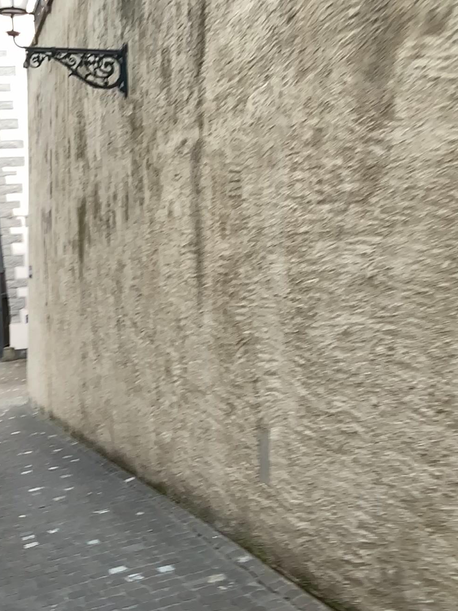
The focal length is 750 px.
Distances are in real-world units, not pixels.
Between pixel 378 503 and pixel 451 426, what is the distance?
1.98 ft

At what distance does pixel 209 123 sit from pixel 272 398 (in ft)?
5.75

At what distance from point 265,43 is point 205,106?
36.4 inches

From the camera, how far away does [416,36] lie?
253cm

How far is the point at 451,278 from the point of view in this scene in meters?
2.43

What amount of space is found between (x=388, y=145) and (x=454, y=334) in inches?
29.7

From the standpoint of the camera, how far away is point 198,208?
4.73 metres

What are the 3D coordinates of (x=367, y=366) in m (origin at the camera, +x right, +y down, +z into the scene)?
(0.54, 0.24, 2.94)

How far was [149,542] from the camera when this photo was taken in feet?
15.0

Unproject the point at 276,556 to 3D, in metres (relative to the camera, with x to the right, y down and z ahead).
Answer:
(0.24, 1.28, 3.95)

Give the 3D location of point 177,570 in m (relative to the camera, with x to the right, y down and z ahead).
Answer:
(-0.27, 1.39, 4.06)

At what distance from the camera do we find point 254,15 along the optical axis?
3814 millimetres

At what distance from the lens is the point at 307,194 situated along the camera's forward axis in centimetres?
333

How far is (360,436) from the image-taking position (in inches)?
119

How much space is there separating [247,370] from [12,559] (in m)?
1.86

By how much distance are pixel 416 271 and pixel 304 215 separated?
0.89 meters

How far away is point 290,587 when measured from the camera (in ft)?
12.1

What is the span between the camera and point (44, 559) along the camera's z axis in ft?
14.7
